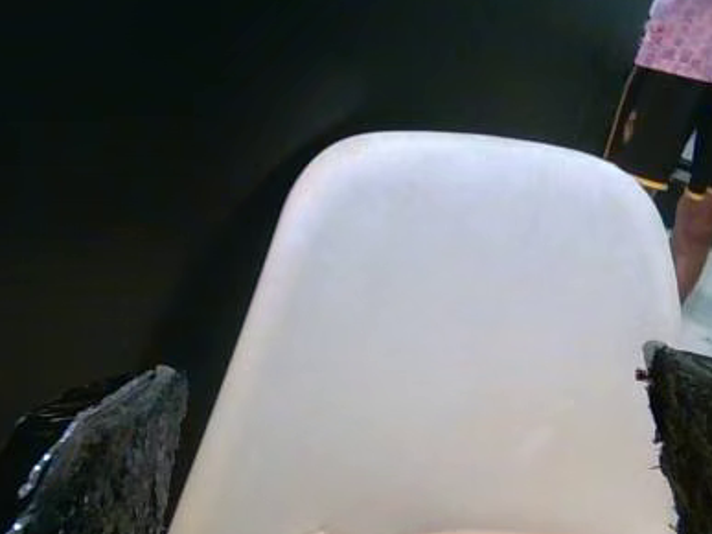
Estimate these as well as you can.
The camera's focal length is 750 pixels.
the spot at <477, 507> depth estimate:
51.4 cm
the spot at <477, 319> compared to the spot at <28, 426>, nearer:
the spot at <28, 426>
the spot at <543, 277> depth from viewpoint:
47.9 cm
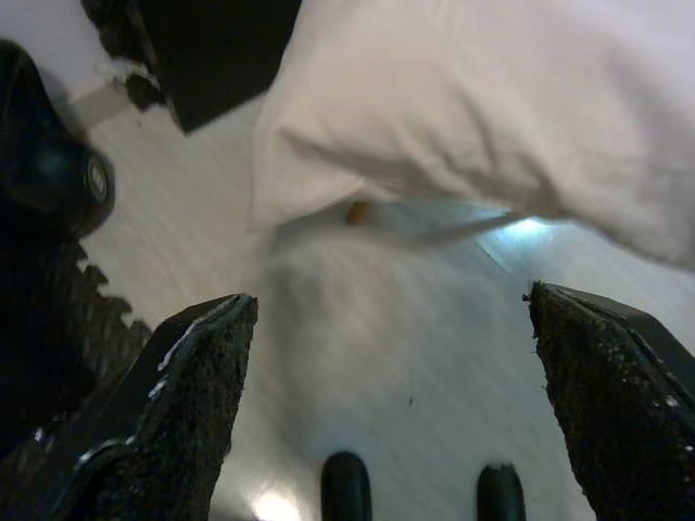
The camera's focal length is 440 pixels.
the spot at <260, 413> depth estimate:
65.0 cm
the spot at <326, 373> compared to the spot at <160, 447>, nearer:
the spot at <160, 447>
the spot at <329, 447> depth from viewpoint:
64.1 cm
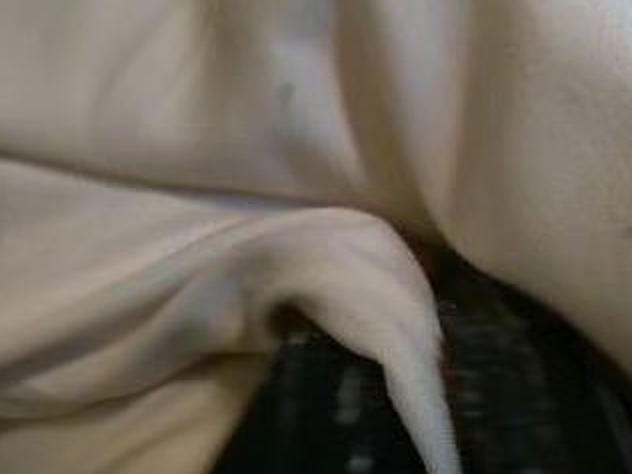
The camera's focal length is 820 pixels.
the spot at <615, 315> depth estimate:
6.8 cm
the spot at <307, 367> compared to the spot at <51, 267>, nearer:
the spot at <307, 367>
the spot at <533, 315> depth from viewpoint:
7.4 cm
